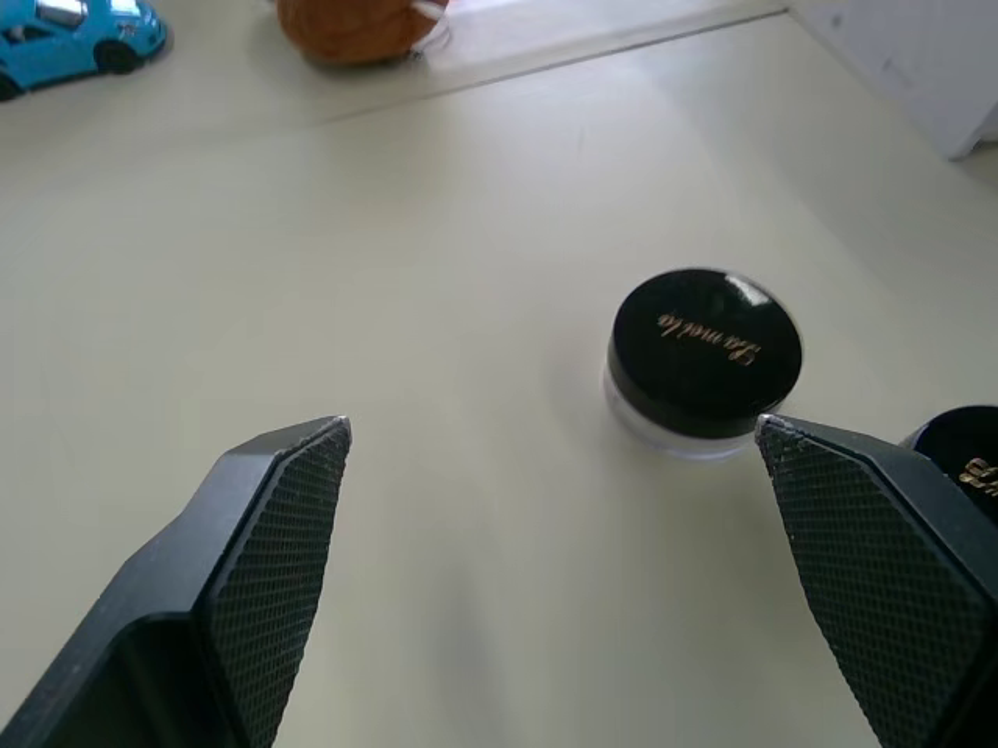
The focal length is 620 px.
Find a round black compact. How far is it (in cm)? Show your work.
Position in the image: (705, 357)
Opposite edges: (636, 432), (756, 285)
Span in pixels = √((756 − 636)² + (432 − 285)²) = 190 px
Physical span ≈ 5.4 cm
Depth = focal length × physical span / span in pixels = 620 × 5.4 / 190 = 17.6 cm
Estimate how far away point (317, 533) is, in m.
0.085
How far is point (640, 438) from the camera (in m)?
0.180
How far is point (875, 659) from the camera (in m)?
0.071
